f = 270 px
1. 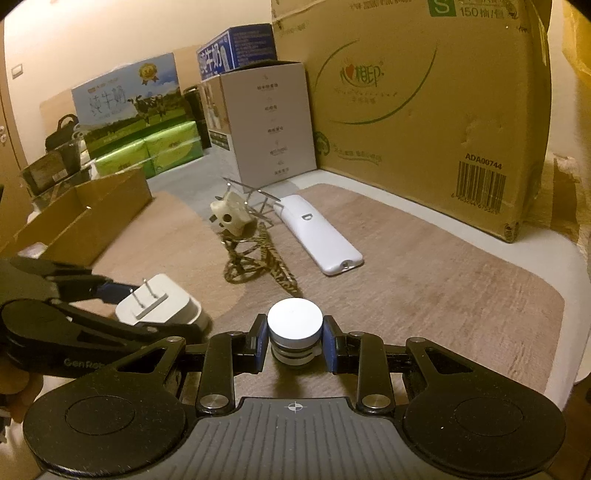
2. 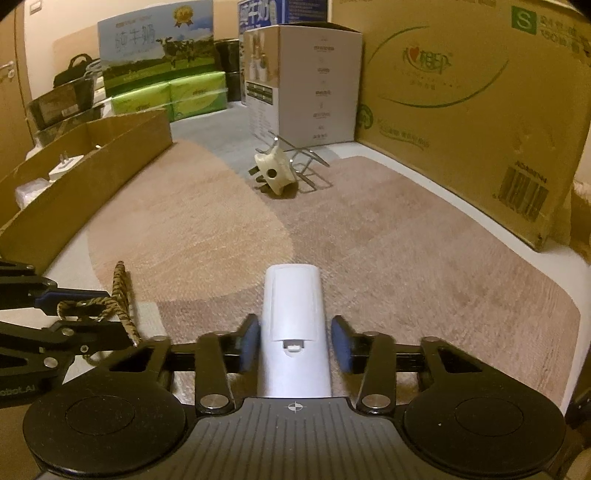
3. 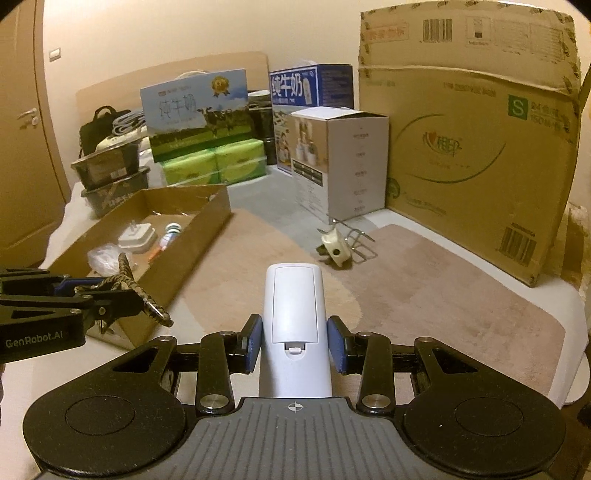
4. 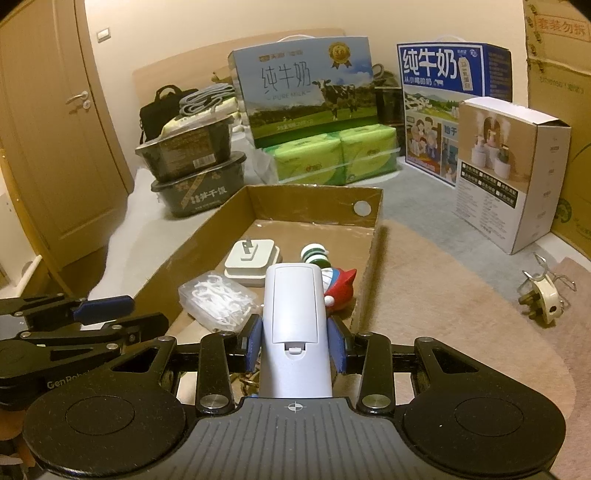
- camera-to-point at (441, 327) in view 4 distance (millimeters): 239
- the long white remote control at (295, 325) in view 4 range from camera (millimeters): 135
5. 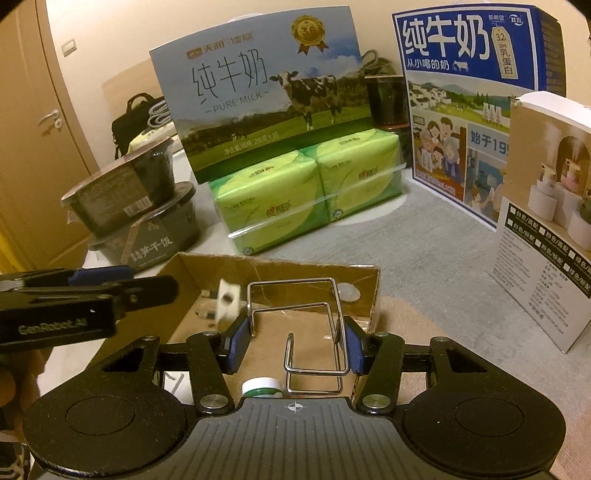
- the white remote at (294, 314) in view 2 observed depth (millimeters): 140
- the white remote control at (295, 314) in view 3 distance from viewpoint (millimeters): 140
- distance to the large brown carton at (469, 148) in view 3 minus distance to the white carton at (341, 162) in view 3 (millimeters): -106
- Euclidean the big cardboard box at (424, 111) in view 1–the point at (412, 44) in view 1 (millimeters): 76
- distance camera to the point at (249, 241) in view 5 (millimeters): 339
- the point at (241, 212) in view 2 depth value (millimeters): 255
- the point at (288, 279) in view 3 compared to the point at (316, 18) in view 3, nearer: point at (288, 279) in view 3
